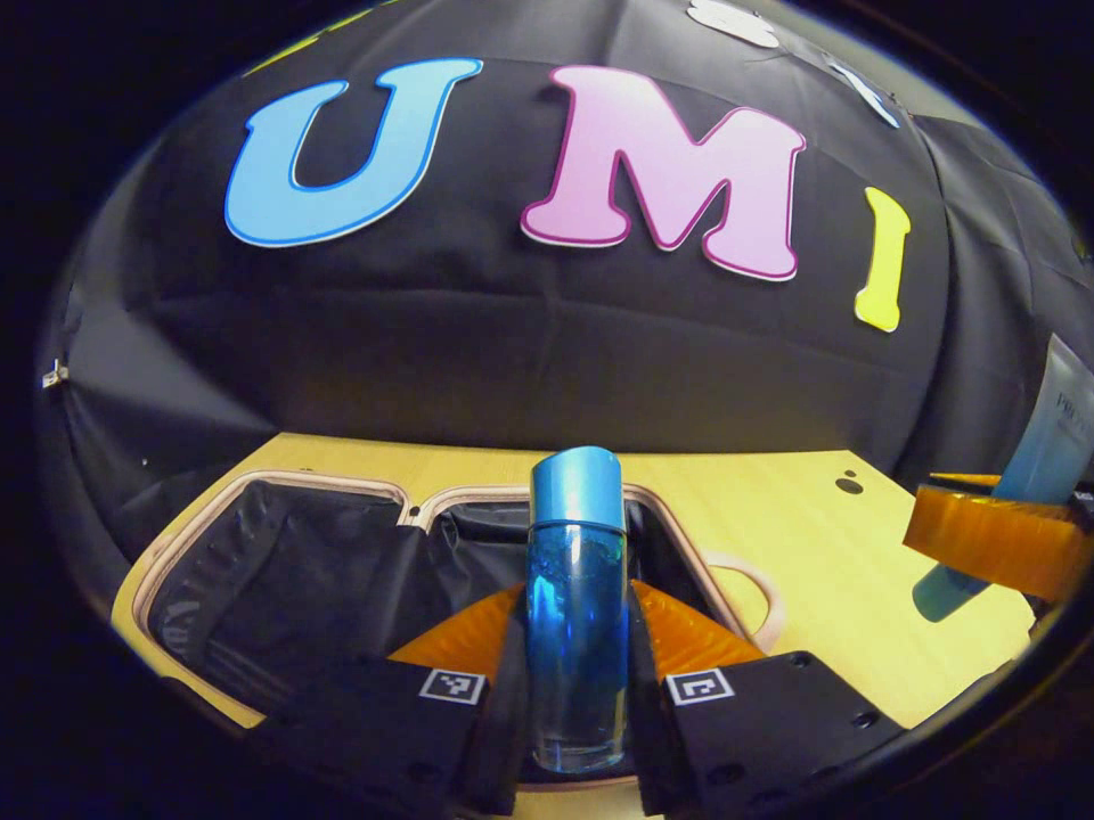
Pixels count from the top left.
If only the left half of the picture were kept, would the looped beige handle at x=749, y=573 be cropped out?
=> Yes
Suppose a cable pulls the looped beige handle at x=749, y=573 and the blue cap at x=577, y=476 toward the lens at the same speed. Does the looped beige handle at x=749, y=573 arrive first?
=> No
If this photo were rotated 90 degrees clockwise, would the looped beige handle at x=749, y=573 end up nearer the bottom or top?
=> Bottom
Suppose a depth-based mist overlay is applied to the picture. Which of the blue cap at x=577, y=476 or the looped beige handle at x=749, y=573 would be hidden more by the mist?
=> The looped beige handle
